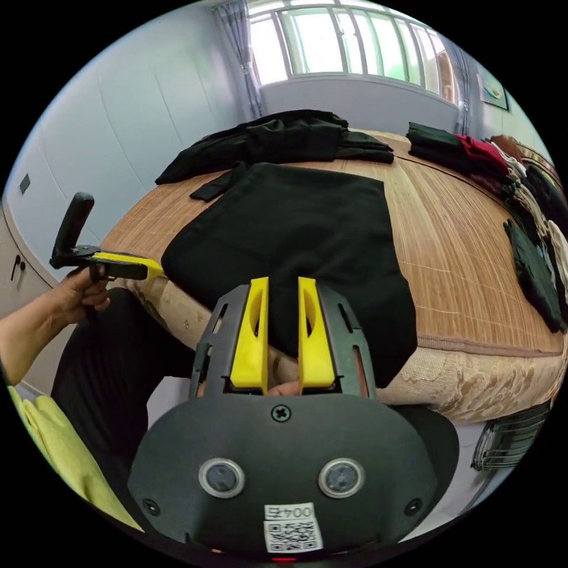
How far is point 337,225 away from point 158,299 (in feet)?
1.302

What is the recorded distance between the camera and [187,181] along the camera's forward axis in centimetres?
70.2

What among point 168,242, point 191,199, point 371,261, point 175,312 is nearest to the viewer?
point 371,261

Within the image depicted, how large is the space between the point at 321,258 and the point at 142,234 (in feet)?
2.166

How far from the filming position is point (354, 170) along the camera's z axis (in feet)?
1.522

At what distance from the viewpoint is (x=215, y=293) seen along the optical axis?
0.216m

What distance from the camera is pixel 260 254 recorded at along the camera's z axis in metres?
0.239

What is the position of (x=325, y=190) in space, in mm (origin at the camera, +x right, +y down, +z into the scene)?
(88, -198, 299)

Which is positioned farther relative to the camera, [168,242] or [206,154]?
[206,154]

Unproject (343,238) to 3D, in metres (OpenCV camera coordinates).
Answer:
(0.090, -0.071, 0.228)

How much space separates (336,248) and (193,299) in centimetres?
24.9

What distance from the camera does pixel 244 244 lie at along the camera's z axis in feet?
0.843

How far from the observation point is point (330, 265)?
210 millimetres

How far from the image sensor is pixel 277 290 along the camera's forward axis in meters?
0.204

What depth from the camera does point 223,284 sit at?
219mm

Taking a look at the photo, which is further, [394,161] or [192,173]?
[192,173]

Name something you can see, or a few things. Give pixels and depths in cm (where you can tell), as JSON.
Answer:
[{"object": "wire basket", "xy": [509, 441]}, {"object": "bamboo mat", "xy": [473, 248]}, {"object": "black pants", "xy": [307, 236], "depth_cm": 24.3}]

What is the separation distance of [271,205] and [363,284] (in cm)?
22.9
